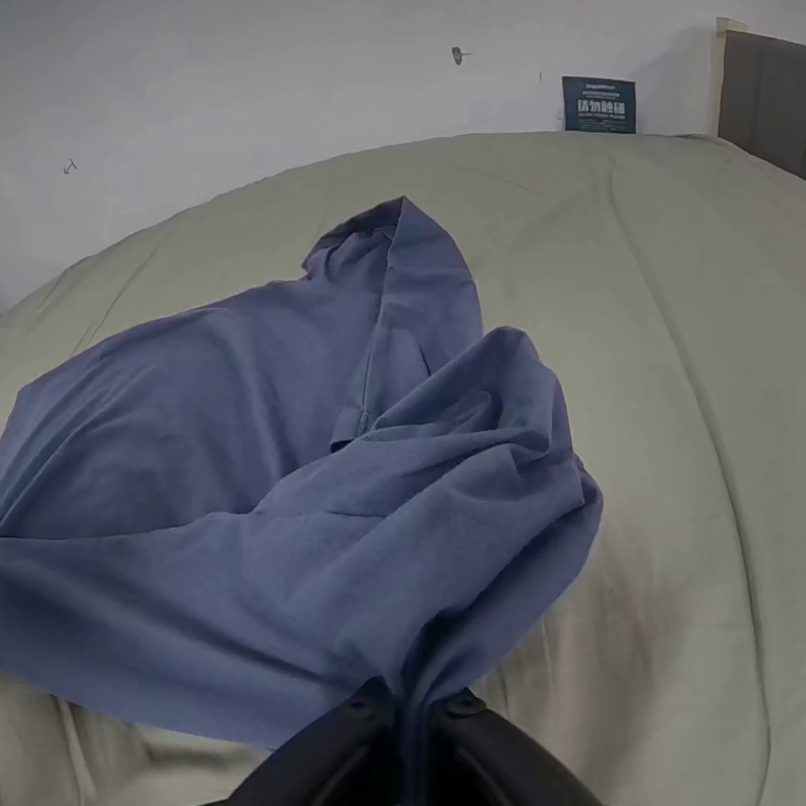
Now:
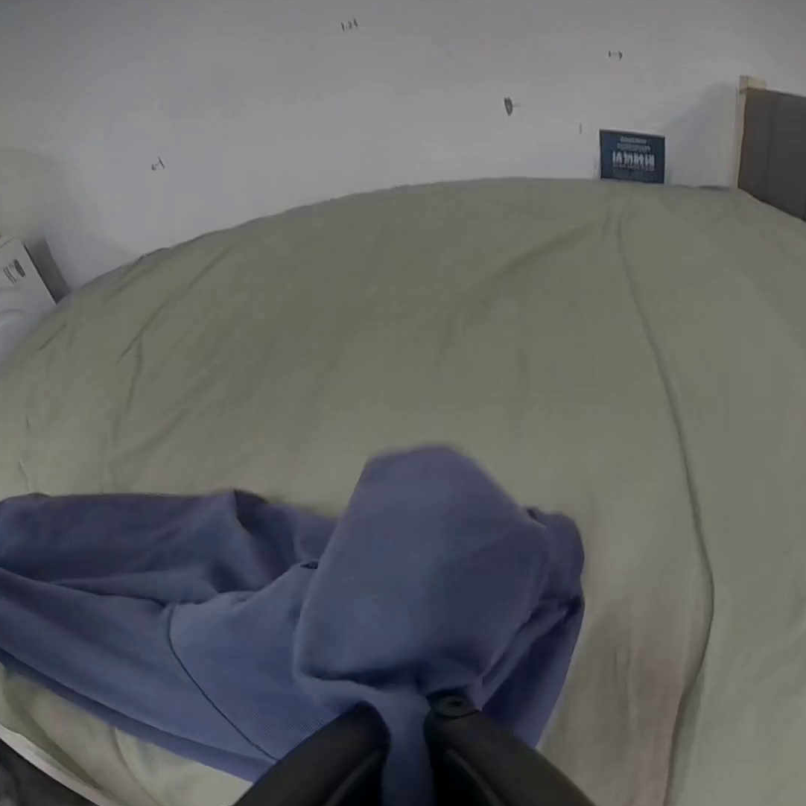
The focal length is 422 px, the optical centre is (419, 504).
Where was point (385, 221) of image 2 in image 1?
[327, 204]
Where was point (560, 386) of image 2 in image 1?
[591, 462]
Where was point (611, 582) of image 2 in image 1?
[670, 756]
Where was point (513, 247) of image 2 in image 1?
[491, 232]
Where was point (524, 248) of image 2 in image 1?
[505, 232]
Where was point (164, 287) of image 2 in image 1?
[85, 314]
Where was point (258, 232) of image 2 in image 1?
[184, 231]
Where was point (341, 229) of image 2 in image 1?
[277, 219]
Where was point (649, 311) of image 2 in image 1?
[677, 324]
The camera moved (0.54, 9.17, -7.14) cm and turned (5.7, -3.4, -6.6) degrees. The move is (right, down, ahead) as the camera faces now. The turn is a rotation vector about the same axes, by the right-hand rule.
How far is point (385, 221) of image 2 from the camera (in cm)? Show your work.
Same point in image 1: (327, 204)
Lens distortion: too large to triangulate
Depth ≈ 58.8 cm
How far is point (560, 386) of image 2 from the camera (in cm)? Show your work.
Same point in image 1: (591, 462)
Lens distortion: too large to triangulate
Depth ≈ 27.5 cm
